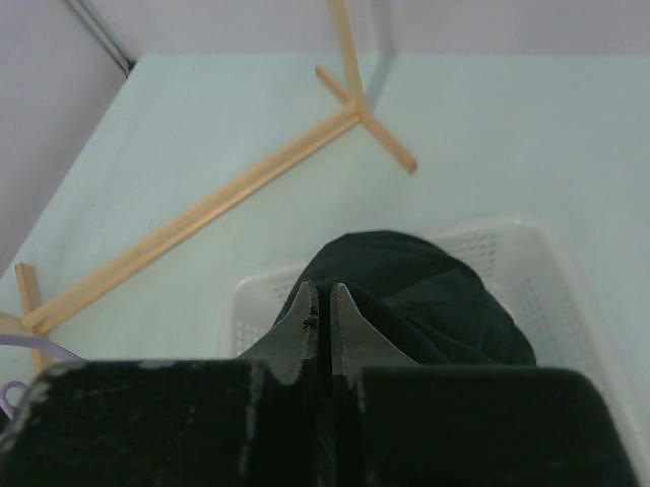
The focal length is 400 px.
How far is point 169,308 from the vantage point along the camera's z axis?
56.4 cm

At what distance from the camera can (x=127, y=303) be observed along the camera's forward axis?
58.5cm

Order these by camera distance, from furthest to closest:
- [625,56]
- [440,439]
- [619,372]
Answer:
[625,56] → [619,372] → [440,439]

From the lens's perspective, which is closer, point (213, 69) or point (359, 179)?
point (359, 179)

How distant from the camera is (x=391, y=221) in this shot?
54.0cm

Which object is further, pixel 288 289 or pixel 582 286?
pixel 288 289

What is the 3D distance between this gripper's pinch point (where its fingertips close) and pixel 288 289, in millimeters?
305

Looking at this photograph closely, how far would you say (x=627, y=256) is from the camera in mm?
452

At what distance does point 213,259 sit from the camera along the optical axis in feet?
1.91

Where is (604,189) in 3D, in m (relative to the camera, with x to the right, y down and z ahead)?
(0.344, -0.071, 0.492)

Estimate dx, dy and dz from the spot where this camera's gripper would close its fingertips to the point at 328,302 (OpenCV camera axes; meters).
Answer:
(0.001, 0.001, -0.027)

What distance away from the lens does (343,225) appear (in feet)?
1.82

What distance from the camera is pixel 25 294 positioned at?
61.7 cm

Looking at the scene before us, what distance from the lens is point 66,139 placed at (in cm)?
79.9

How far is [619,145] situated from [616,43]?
16.8 centimetres

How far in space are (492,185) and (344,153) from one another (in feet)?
0.71

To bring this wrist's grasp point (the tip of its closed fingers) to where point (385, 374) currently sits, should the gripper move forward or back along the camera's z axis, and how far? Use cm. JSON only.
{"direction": "back", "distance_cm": 11.5}

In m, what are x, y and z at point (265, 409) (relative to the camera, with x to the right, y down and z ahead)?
(-0.006, 0.016, 0.038)

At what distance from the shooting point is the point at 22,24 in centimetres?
69.7

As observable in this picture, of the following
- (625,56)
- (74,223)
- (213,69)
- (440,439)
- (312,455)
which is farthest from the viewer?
(213,69)

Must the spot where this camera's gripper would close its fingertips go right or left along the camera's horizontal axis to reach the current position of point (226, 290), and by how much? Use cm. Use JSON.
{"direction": "left", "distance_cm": 14.2}

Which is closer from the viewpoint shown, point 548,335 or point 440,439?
point 440,439

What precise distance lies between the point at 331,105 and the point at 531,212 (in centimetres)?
35.4

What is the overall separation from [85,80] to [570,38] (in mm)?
891

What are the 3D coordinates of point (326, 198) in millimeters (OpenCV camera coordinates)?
(-4, -70, 581)

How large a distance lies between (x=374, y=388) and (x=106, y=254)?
70.4cm

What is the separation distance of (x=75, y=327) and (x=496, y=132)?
68.0cm
